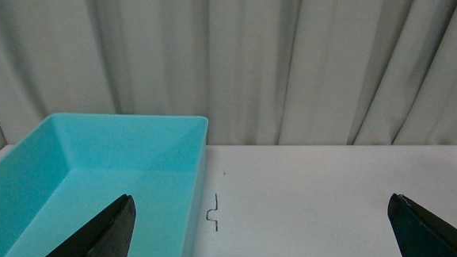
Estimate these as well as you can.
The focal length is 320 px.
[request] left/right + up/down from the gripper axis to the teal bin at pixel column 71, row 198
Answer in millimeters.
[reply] left by 241 mm, down by 251 mm
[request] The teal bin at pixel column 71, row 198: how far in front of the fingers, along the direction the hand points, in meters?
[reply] 0.276 m
